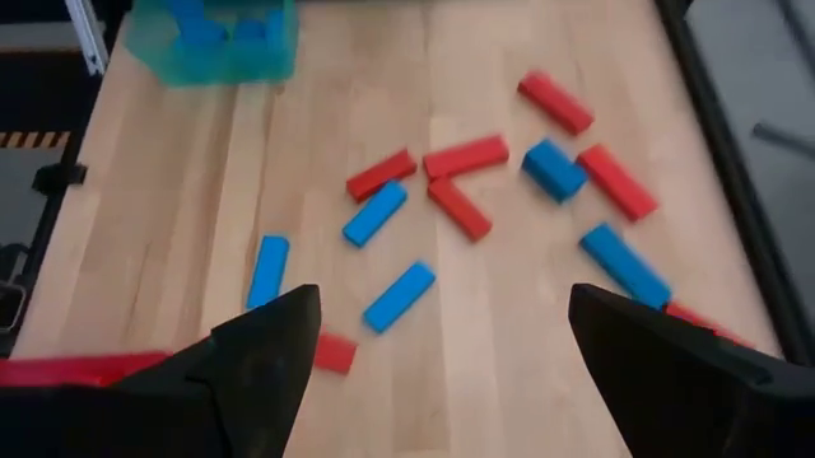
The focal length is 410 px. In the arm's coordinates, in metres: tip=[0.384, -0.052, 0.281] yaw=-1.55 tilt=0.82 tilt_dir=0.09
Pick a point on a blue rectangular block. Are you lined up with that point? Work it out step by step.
Blue rectangular block: at (383, 204)
Going straight down, the gripper lands at: (444, 391)
Gap right in the picture ≈ -0.056 m
Gap up in the picture ≈ 0.179 m
Picture right, in the arm's axes = (cos(yaw), sin(yaw)) = (cos(-1.55), sin(-1.55)) = (0.021, -1.000)
Picture up, in the arm's axes = (-sin(yaw), cos(yaw)) = (1.000, 0.021)
Move = gap right · picture right + gap up · picture up = -0.056 · (0.021, -1.000) + 0.179 · (1.000, 0.021) = (0.178, 0.060) m
Target = tip + move = (0.384, -0.052) + (0.178, 0.060) = (0.562, 0.008) m
Length of the move = √(0.178² + 0.060²) = 0.188 m
Lined up (within 0.02 m)? 0.188 ≥ 0.02, so no
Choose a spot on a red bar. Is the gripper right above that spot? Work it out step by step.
Red bar: at (397, 166)
Going straight down, the gripper lands at: (444, 391)
Gap right in the picture ≈ -0.042 m
Gap up in the picture ≈ 0.224 m
Picture right, in the arm's axes = (cos(yaw), sin(yaw)) = (cos(-1.55), sin(-1.55)) = (0.021, -1.000)
Picture up, in the arm's axes = (-sin(yaw), cos(yaw)) = (1.000, 0.021)
Move = gap right · picture right + gap up · picture up = -0.042 · (0.021, -1.000) + 0.224 · (1.000, 0.021) = (0.223, 0.047) m
Target = tip + move = (0.384, -0.052) + (0.223, 0.047) = (0.607, -0.005) m
Length of the move = √(0.223² + 0.047²) = 0.228 m
Lined up (within 0.02 m)? 0.228 ≥ 0.02, so no
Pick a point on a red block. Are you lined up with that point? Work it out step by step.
Red block: at (539, 88)
Going straight down, the gripper lands at: (444, 391)
Gap right in the picture ≈ 0.120 m
Gap up in the picture ≈ 0.324 m
Picture right, in the arm's axes = (cos(yaw), sin(yaw)) = (cos(-1.55), sin(-1.55)) = (0.021, -1.000)
Picture up, in the arm's axes = (-sin(yaw), cos(yaw)) = (1.000, 0.021)
Move = gap right · picture right + gap up · picture up = 0.120 · (0.021, -1.000) + 0.324 · (1.000, 0.021) = (0.327, -0.113) m
Target = tip + move = (0.384, -0.052) + (0.327, -0.113) = (0.711, -0.165) m
Length of the move = √(0.327² + (-0.113)²) = 0.346 m
Lined up (within 0.02 m)? 0.346 ≥ 0.02, so no
